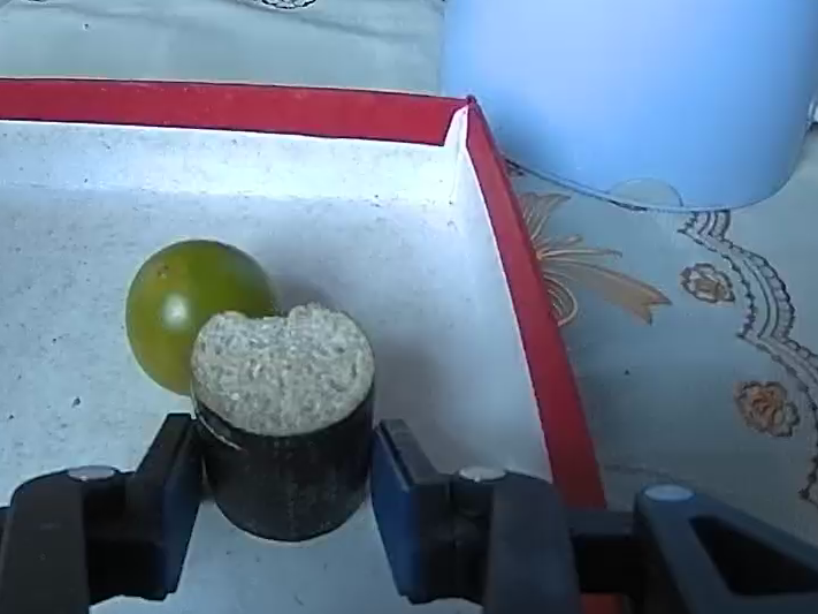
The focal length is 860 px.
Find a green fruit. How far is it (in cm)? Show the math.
Pixel: (184, 285)
Opposite edges: (133, 355), (246, 255)
Apparent size = sqrt((246 - 133)^2 + (355 - 255)^2) = 151 px
Real size ≈ 3.2 cm
Depth = focal length * real size / apparent size = 860 * 3.2 / 151 = 18.2 cm
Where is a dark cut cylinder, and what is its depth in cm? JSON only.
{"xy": [287, 487], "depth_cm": 14.5}
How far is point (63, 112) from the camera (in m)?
0.243
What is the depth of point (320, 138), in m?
0.243
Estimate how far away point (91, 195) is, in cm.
24.8
